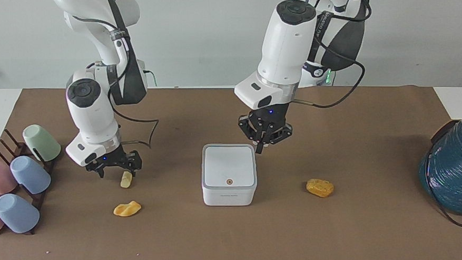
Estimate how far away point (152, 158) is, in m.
1.049
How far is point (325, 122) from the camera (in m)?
1.146
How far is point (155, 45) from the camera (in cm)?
183.1
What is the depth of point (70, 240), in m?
0.888
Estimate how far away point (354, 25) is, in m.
0.601
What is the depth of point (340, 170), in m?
1.031
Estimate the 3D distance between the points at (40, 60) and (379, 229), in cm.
190.5
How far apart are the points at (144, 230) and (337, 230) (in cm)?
54.9
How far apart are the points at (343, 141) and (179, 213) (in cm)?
60.0
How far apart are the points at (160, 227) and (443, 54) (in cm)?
200.4
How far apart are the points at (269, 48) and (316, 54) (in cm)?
11.1
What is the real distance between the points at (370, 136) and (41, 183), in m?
1.058
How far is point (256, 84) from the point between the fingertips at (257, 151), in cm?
21.9
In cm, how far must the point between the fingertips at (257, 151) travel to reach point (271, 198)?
22.6
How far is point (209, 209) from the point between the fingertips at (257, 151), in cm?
25.3
